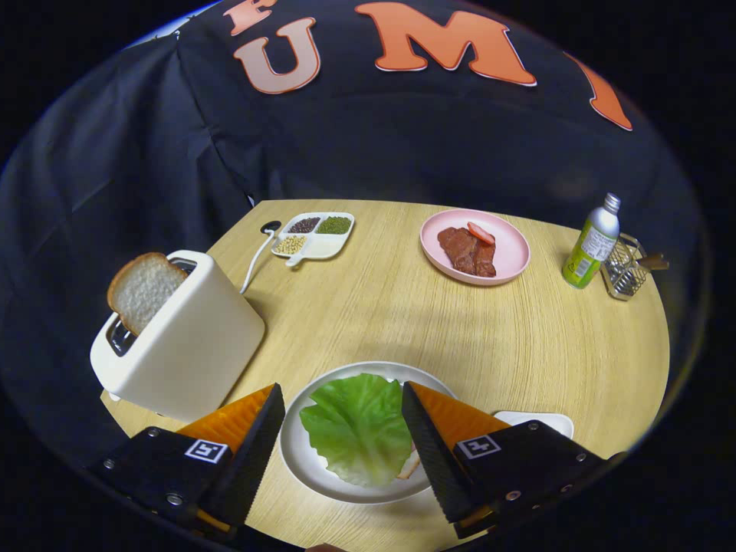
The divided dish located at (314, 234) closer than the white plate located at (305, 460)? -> nope
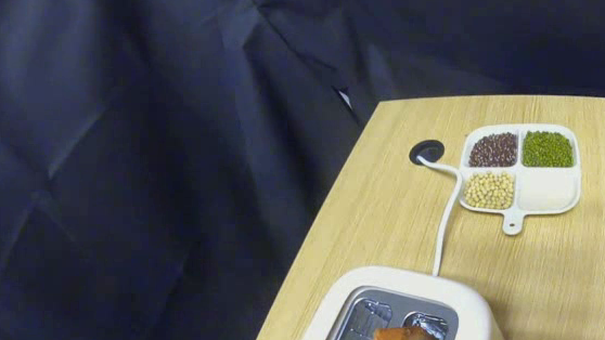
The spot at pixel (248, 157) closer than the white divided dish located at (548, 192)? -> nope
